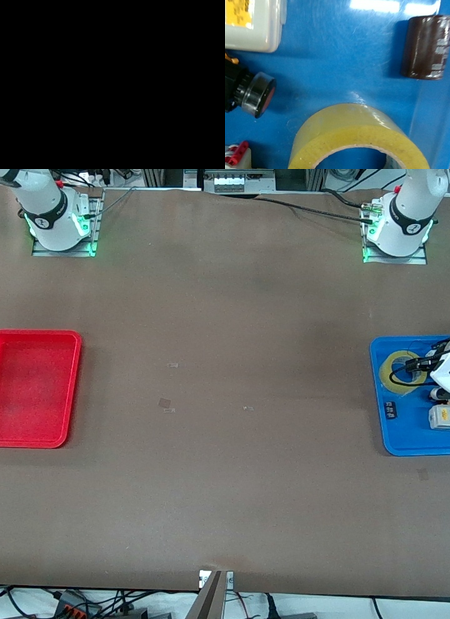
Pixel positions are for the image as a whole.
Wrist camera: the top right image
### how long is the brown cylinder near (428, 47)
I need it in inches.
About 1.7 inches.

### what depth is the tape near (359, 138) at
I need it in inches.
About 5.5 inches.

